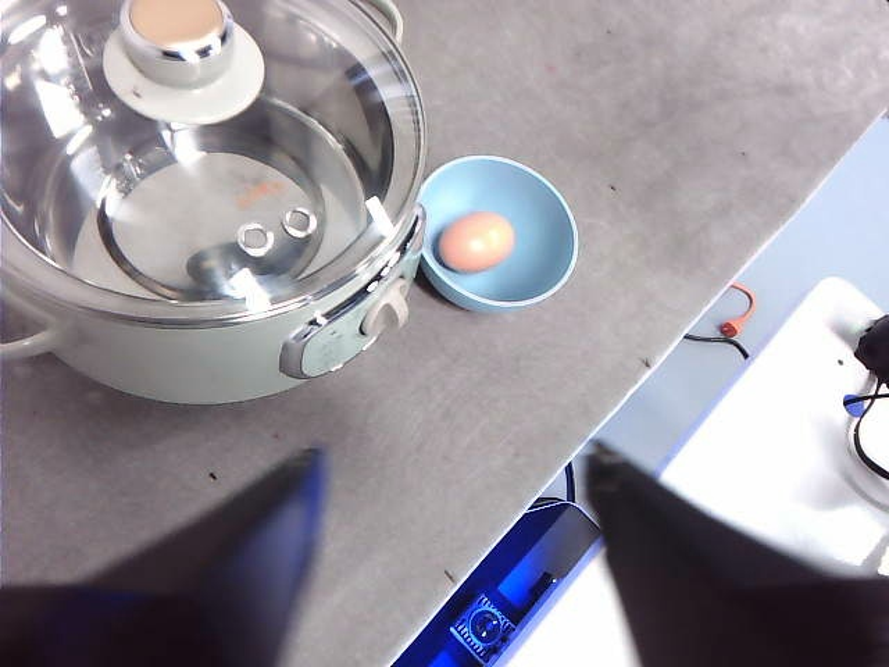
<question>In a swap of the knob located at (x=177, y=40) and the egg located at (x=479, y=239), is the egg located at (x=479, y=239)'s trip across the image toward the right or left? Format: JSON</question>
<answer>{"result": "left"}</answer>
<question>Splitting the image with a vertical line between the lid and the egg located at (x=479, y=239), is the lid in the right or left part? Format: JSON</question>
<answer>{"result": "left"}</answer>
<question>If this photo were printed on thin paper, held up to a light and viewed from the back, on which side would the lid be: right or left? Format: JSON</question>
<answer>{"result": "right"}</answer>
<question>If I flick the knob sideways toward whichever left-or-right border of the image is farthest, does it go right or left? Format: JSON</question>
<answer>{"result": "right"}</answer>
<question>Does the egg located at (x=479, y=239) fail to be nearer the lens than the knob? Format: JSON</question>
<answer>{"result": "yes"}</answer>
